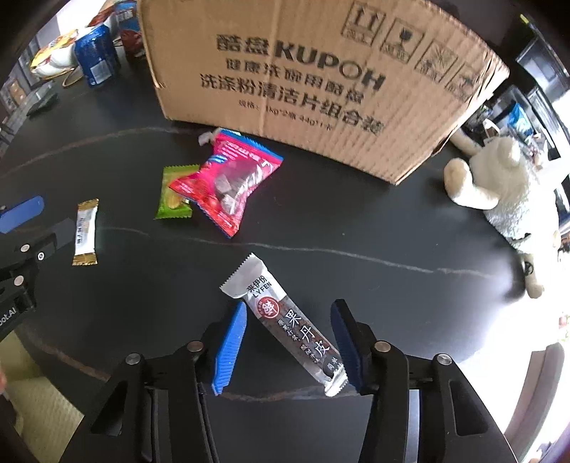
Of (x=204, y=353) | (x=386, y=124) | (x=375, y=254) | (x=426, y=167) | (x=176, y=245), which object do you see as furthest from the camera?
(x=426, y=167)

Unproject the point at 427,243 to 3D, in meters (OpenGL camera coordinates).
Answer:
(0.131, 0.001, -0.178)

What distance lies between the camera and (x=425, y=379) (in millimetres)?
60

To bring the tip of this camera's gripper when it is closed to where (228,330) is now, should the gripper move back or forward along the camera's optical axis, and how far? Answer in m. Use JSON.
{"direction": "back", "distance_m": 0.039}

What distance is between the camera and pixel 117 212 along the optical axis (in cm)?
14.3

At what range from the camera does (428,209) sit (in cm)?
18.8

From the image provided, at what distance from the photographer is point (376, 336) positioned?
15.0cm

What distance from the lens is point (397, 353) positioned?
70 mm

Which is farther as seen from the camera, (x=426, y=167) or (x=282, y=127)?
(x=426, y=167)

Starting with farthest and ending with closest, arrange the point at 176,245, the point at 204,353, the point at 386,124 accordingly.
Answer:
the point at 176,245
the point at 386,124
the point at 204,353

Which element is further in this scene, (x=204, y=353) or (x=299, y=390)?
(x=299, y=390)

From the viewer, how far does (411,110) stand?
0.102 metres

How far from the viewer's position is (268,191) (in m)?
0.166

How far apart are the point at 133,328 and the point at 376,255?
0.649ft

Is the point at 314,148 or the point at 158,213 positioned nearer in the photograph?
the point at 158,213

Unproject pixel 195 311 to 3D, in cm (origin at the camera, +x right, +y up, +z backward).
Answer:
(-6.4, -4.6, -13.6)

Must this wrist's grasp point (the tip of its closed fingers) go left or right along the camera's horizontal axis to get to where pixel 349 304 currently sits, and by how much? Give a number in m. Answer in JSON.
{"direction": "right", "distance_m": 0.044}

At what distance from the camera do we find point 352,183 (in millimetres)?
179

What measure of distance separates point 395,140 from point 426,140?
0.023m

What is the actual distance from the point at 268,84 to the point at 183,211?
10.6 centimetres

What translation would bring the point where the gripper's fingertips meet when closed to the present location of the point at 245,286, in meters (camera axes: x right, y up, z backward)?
(-0.027, 0.011, -0.002)

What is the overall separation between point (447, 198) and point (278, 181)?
0.626 feet

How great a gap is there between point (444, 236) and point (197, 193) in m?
0.226

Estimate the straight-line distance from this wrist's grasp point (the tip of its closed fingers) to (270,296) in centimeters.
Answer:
1.3

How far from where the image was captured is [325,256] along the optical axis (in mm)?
160

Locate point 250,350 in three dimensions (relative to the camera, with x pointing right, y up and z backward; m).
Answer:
(-0.026, -0.072, -0.135)

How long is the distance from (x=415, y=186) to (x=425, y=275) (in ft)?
0.299
